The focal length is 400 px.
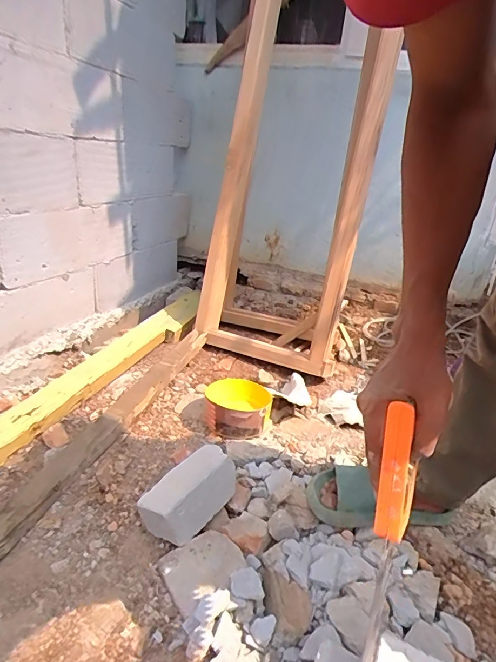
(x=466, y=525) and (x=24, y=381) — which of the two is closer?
(x=466, y=525)

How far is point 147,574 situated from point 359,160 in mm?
1154

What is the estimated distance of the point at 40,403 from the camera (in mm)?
1008

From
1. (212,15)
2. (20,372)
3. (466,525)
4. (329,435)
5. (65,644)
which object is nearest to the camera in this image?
(65,644)

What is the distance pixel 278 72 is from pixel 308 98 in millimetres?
156

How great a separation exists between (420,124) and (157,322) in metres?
1.25

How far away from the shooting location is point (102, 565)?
0.69m

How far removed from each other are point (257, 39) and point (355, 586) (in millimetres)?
1540

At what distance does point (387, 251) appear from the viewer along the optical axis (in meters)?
1.80

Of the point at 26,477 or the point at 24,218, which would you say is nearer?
the point at 26,477

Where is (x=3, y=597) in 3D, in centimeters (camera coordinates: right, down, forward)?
(-38.8, 42.2, 63.5)

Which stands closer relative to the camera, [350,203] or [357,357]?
[350,203]

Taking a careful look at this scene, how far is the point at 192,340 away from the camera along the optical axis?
1.36m

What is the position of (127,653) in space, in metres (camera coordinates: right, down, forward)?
(-0.169, 0.451, 0.562)

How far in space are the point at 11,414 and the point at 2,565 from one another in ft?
1.21

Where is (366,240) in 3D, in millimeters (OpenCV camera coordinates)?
(531, -403, 1794)

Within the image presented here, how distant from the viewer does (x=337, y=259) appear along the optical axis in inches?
48.39

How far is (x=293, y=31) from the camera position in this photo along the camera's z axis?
5.042ft

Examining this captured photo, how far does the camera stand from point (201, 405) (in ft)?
3.68

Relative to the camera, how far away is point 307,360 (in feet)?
4.39

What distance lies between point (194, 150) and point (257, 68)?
59.6 centimetres

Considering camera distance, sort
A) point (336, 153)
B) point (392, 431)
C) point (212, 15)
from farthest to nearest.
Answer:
1. point (212, 15)
2. point (336, 153)
3. point (392, 431)

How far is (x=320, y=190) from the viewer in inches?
71.57
